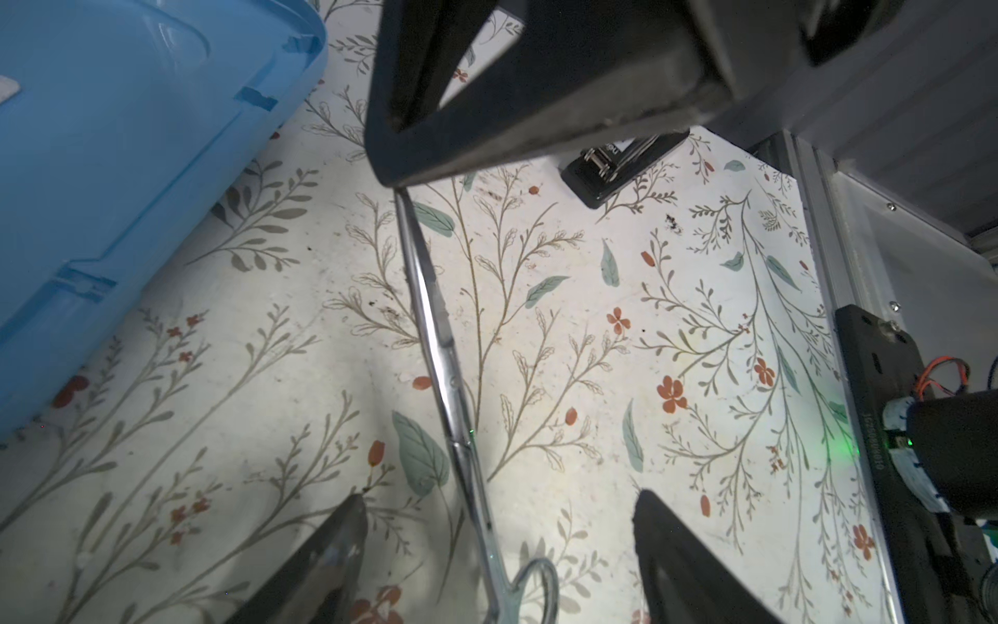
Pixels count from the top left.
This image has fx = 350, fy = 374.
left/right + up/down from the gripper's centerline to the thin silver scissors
In the wrist camera view, aligning the jaws with the thin silver scissors takes a move of 3 mm to the right and 58 mm down.
